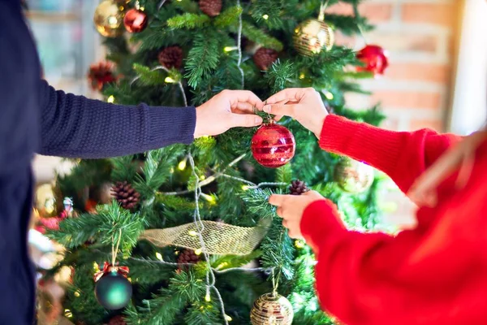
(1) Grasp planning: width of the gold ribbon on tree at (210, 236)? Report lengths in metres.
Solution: 0.06 m
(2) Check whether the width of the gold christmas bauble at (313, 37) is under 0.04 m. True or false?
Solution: false
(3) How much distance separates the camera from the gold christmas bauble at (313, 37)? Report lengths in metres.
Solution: 1.47 m
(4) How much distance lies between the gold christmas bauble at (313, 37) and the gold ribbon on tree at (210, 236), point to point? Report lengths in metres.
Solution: 0.45 m
